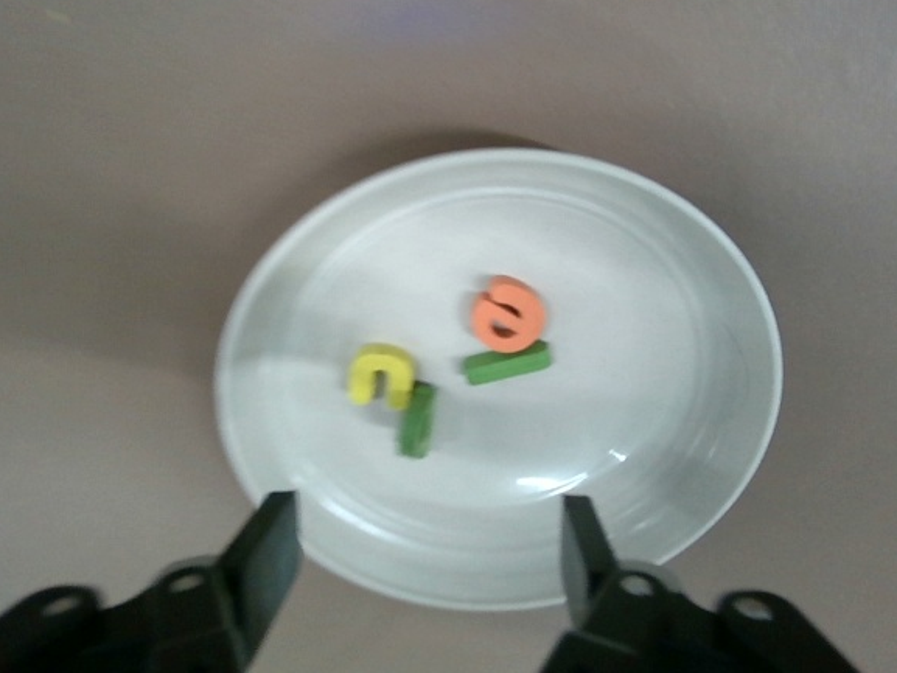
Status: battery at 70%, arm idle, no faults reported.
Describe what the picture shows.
Two black gripper fingers reach toward a white oval plate holding a few small colourful pieces, including letter-like shapes and green bars, on a plain brownish-grey surface.
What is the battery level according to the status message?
The battery is at 70%.
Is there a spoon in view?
No, there isn't.
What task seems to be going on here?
Possibly picking up or placing small pieces on a plate.
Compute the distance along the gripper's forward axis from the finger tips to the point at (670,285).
About 5.5 cm
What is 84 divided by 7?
84 divided by 7 is 12.
